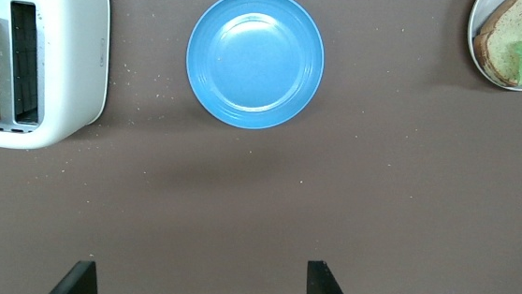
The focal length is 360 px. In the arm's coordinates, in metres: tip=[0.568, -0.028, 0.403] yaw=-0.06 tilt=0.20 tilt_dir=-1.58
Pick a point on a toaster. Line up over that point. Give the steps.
Toaster: at (65, 44)
Going straight down, the gripper lands at: (215, 98)
Offset right in the image ≈ -0.156 m
Offset up in the image ≈ 0.091 m
Image right, in the arm's axes = (cos(yaw), sin(yaw)) = (cos(-0.06), sin(-0.06)) = (0.998, -0.060)
Image up, in the arm's axes = (-sin(yaw), cos(yaw)) = (0.060, 0.998)
Move = offset right * image right + offset up * image up = -0.156 * (0.998, -0.060) + 0.091 * (0.060, 0.998) = (-0.150, 0.100) m
Target = tip + move = (0.568, -0.028) + (-0.150, 0.100) = (0.418, 0.072) m
Distance to move = sqrt((-0.150)^2 + 0.100^2) = 0.180 m
Lined up to begin with (within 0.02 m)? 0.180 >= 0.02, so no
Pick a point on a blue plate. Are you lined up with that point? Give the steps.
Blue plate: at (255, 58)
Going straight down, the gripper lands at: (215, 98)
Offset right in the image ≈ 0.061 m
Offset up in the image ≈ 0.059 m
Image right, in the arm's axes = (cos(yaw), sin(yaw)) = (cos(-0.06), sin(-0.06)) = (0.998, -0.060)
Image up, in the arm's axes = (-sin(yaw), cos(yaw)) = (0.060, 0.998)
Move = offset right * image right + offset up * image up = 0.061 * (0.998, -0.060) + 0.059 * (0.060, 0.998) = (0.064, 0.055) m
Target = tip + move = (0.568, -0.028) + (0.064, 0.055) = (0.632, 0.027) m
Distance to move = sqrt(0.064^2 + 0.055^2) = 0.084 m
Lined up (within 0.02 m)? 0.084 >= 0.02, so no
